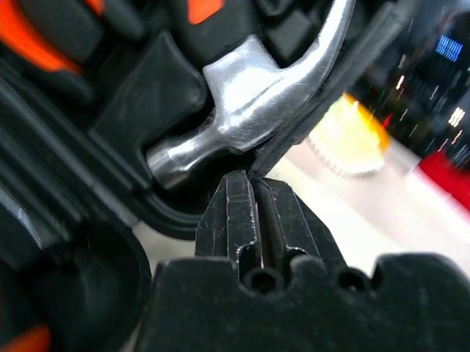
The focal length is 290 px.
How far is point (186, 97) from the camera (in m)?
0.105
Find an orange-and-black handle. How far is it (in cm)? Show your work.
Location: (211, 26)
Opposite edges: (178, 33), (253, 33)
Span in pixels = 253 - 178 = 75 px
Physical span ≈ 2.6 cm
Depth = focal length * physical span / span in pixels = 290 * 2.6 / 75 = 10.1 cm
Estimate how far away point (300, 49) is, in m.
0.104
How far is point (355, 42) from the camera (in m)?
0.102
